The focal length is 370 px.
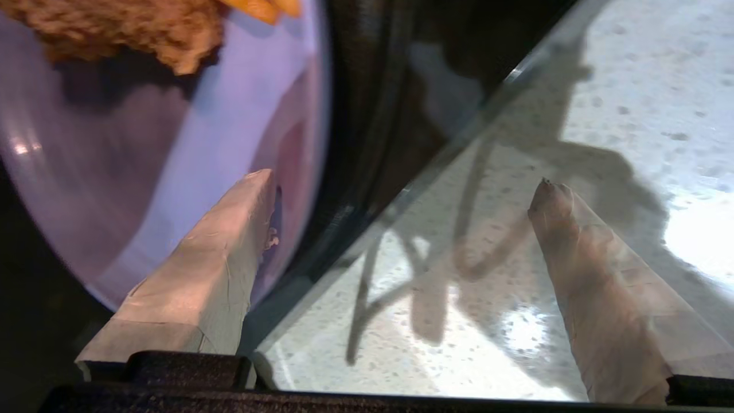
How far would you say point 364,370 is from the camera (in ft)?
0.70

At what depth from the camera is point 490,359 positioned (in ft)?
0.57

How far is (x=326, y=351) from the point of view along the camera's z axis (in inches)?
8.78

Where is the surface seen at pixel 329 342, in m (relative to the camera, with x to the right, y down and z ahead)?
(-0.024, 0.082, 0.221)

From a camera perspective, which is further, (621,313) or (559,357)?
(559,357)

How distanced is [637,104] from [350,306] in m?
0.16

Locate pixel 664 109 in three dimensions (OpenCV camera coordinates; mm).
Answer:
(103, -33, 126)

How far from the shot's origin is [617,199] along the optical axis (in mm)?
138

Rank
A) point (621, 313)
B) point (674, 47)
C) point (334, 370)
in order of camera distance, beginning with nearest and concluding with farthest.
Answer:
point (621, 313) → point (674, 47) → point (334, 370)

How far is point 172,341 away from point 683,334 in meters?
0.10

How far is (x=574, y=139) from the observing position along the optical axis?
5.53 inches

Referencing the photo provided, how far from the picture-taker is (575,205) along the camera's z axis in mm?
107

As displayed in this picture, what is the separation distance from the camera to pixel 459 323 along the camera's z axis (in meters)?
0.18

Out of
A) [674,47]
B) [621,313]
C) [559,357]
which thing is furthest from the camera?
[559,357]

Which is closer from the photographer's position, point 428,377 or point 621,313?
point 621,313

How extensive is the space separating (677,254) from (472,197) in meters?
0.08

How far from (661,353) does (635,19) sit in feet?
0.37

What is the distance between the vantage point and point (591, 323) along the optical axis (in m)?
0.09

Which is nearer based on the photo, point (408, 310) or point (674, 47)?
point (674, 47)

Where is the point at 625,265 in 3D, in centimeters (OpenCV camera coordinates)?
(6.2, 1.4, 8.8)

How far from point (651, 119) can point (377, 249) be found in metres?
0.13

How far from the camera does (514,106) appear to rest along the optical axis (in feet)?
0.48
